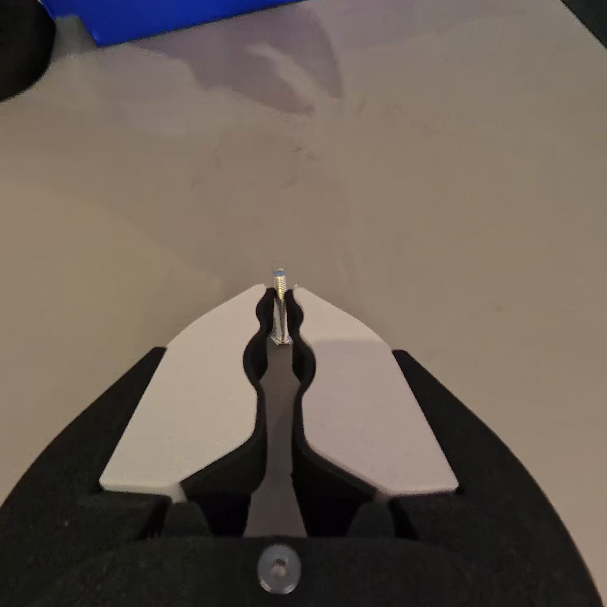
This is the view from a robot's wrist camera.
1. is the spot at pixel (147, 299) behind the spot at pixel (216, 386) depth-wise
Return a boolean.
true
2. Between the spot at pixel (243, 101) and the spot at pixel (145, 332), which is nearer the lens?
The spot at pixel (145, 332) is closest.
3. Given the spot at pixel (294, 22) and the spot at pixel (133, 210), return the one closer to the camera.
It looks like the spot at pixel (133, 210) is nearer.
